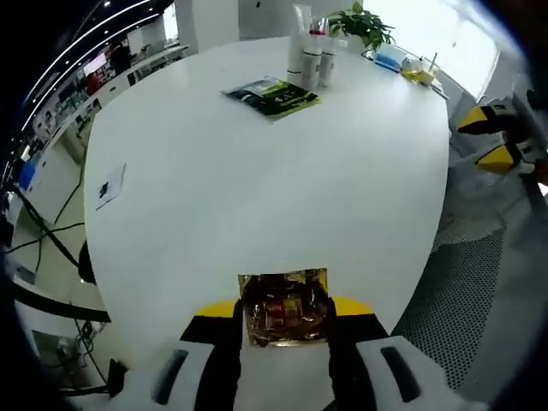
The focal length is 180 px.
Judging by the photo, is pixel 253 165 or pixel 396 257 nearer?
pixel 396 257

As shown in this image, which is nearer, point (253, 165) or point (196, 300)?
point (196, 300)

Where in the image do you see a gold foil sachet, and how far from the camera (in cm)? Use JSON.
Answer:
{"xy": [284, 309], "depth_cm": 10.2}

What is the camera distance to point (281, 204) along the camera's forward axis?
167 mm

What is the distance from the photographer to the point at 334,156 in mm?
199

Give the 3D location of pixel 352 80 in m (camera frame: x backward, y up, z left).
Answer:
(-0.340, 0.348, -0.180)

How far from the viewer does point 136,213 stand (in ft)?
0.512

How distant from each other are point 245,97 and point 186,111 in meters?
0.108

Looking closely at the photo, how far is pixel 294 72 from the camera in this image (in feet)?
0.858

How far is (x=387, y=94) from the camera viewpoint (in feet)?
1.074

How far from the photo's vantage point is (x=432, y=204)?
177mm

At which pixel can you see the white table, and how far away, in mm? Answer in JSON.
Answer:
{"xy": [257, 171], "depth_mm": 183}

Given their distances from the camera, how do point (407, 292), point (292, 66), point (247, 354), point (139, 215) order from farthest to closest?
point (292, 66), point (139, 215), point (407, 292), point (247, 354)

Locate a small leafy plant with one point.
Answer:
[364,21]

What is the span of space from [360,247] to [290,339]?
9.8cm

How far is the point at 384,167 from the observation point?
0.197 metres

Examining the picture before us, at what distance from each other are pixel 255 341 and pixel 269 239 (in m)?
0.083

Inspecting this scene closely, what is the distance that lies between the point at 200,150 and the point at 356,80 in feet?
1.438

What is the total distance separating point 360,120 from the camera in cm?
24.3

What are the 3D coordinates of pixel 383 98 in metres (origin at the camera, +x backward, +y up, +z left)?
(-0.309, 0.281, -0.239)
